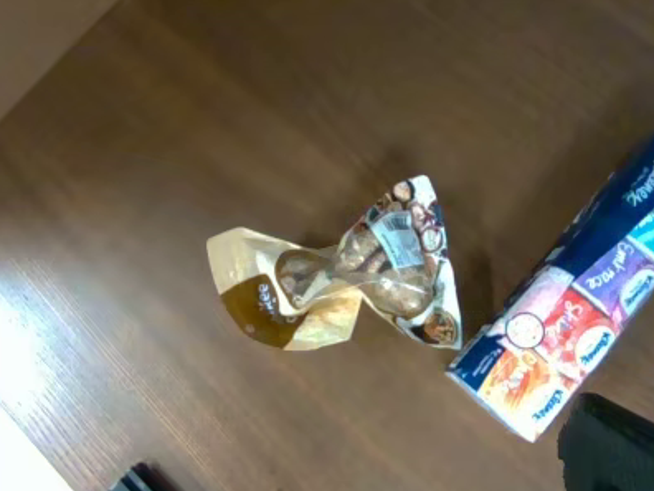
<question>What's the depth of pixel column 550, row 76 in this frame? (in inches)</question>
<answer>It's 20.2in away.</answer>
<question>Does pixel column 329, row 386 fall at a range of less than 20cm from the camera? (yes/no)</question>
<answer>no</answer>
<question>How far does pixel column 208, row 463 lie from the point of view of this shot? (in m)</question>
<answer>0.464m or so.</answer>
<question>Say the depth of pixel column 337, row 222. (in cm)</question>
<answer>That's 50.0cm.</answer>
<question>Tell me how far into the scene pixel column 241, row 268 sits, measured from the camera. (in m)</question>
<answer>Its depth is about 0.442m.</answer>
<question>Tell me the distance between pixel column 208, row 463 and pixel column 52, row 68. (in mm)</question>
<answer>approx 437mm</answer>
